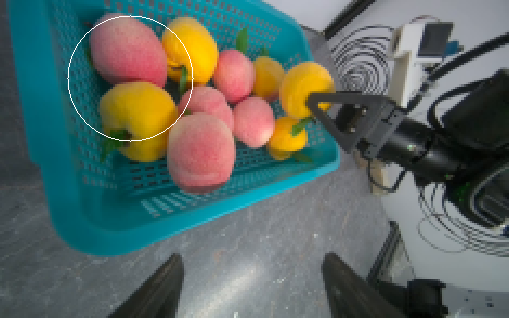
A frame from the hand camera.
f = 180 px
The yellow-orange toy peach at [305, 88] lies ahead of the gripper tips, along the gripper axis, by 188 millimetres.
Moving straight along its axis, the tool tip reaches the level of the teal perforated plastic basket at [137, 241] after 22 millimetres.
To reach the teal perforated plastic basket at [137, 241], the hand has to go left.
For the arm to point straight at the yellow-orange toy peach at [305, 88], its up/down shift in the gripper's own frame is 62 millimetres up.
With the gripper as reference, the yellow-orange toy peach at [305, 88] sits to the right.
